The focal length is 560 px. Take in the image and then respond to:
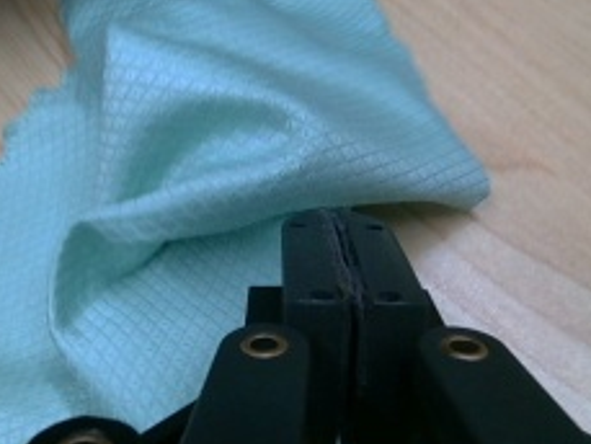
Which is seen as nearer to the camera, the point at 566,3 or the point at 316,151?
the point at 316,151

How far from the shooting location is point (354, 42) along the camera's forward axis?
16.5 centimetres

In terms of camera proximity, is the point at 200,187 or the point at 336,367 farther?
the point at 200,187

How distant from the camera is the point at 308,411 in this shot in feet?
0.210

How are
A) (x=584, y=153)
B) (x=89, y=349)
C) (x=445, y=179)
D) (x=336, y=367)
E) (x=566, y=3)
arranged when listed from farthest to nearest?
(x=566, y=3), (x=584, y=153), (x=445, y=179), (x=89, y=349), (x=336, y=367)

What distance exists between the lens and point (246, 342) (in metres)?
0.072

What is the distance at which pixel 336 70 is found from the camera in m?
0.142

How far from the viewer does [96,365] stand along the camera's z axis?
98mm

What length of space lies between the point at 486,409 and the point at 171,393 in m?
0.057

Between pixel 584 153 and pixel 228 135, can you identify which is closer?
pixel 228 135

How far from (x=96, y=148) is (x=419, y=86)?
0.092 m

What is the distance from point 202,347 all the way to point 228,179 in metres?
0.031

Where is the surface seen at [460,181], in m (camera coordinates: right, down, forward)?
(0.039, -0.009, 0.132)

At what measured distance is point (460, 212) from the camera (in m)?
0.143

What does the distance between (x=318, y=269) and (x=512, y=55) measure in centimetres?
11.7

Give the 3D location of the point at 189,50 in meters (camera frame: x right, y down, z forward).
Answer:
(-0.023, -0.037, 0.122)

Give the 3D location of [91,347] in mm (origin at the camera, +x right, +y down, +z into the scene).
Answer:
(-37, 23, 100)

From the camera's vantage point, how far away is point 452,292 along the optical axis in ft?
0.435

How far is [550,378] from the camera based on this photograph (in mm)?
123

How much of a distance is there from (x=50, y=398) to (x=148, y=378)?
3.6 centimetres

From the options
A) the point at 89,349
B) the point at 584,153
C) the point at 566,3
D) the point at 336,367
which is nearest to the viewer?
the point at 336,367

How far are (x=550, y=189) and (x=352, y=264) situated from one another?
8.0cm

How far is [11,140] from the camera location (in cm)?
15.7
